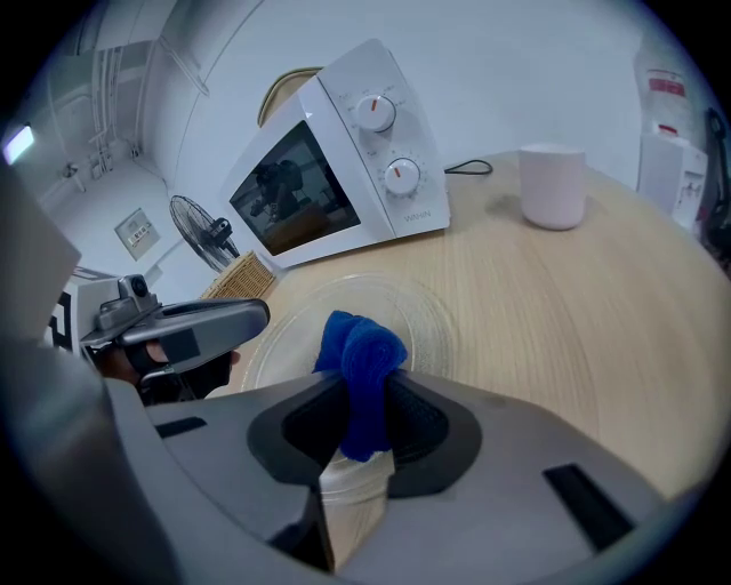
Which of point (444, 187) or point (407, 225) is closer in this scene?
point (444, 187)

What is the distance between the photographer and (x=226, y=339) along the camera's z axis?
0.09 meters

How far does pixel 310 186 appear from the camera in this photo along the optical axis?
23.8 cm

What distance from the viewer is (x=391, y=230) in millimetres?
244

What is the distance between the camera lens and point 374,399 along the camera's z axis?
9.2 cm

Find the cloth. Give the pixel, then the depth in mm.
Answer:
(362, 360), 93 mm

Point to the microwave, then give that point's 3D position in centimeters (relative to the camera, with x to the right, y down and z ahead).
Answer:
(342, 147), at (-3.0, -17.1, 17.8)

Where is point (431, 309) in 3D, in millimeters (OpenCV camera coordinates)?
(62, 21, 161)

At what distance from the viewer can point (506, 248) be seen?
167mm

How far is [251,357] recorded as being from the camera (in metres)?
0.24

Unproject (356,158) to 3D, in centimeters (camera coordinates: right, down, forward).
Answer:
(-1.2, -15.7, 18.3)

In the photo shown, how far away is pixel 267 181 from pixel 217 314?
0.27 m

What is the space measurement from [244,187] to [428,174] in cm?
32.7

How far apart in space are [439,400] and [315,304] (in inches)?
8.76

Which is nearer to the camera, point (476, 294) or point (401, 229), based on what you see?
point (476, 294)

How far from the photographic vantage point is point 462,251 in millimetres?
197

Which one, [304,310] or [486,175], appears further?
[486,175]

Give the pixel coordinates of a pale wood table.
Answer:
[570,326]

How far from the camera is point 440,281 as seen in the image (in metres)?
0.18

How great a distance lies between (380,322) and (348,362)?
87mm
